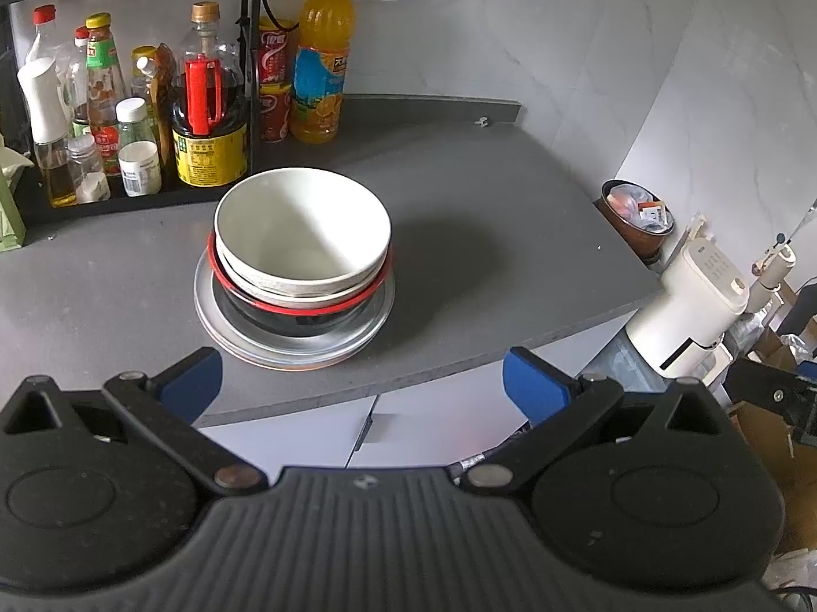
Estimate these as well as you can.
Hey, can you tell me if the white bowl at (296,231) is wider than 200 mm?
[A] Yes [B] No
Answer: [B]
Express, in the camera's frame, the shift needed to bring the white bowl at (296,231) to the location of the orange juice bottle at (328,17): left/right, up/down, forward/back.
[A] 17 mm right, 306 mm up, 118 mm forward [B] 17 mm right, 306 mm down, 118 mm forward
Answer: [A]
